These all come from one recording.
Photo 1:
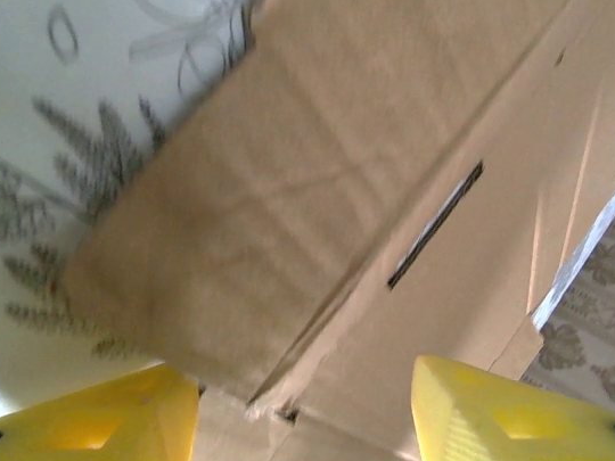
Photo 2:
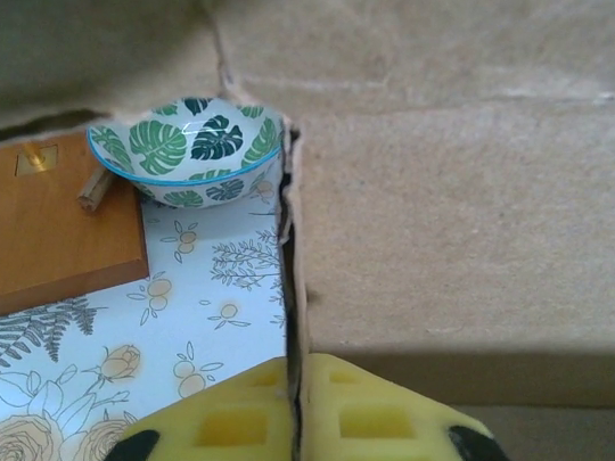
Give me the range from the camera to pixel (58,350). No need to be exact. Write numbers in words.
Twenty-two centimetres

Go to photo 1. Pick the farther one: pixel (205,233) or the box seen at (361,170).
The box seen at (361,170)

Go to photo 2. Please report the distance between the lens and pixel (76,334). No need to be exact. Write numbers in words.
Twenty-three centimetres

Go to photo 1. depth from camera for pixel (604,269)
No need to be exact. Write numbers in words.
Sixty-two centimetres

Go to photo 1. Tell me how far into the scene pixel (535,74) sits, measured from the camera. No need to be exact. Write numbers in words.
Sixteen centimetres

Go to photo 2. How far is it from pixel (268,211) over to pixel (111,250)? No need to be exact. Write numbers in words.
Ten centimetres

